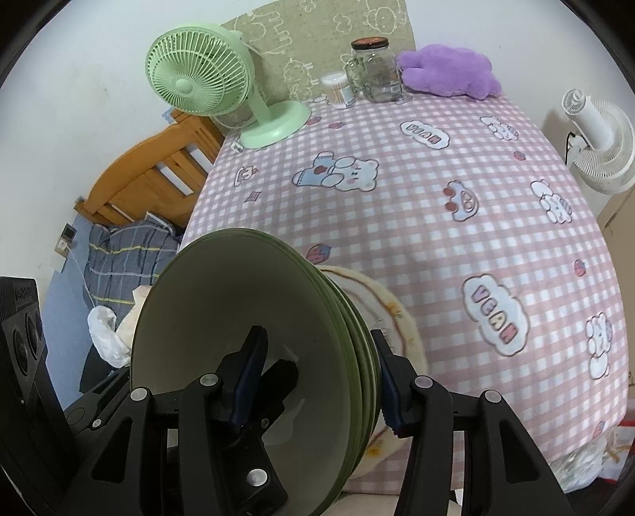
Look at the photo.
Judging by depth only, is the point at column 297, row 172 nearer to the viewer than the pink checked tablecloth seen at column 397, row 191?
Nope
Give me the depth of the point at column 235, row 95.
32.5 centimeters
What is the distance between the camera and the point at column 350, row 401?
6.2 centimeters
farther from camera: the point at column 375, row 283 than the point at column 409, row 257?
Nope
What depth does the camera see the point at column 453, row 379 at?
19.1 centimeters
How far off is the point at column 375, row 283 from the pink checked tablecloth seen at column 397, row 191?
15.4 centimeters
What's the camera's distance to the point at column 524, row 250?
20.9 centimeters
